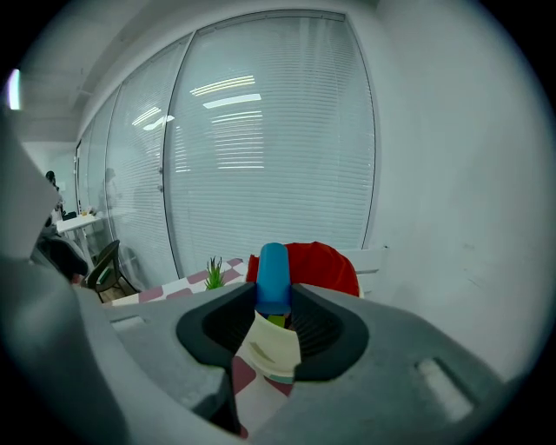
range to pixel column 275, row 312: 11cm.
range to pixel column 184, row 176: 60cm.
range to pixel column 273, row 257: 13cm.
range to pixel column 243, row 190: 59cm.
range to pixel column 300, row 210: 57cm.
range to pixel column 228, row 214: 62cm.
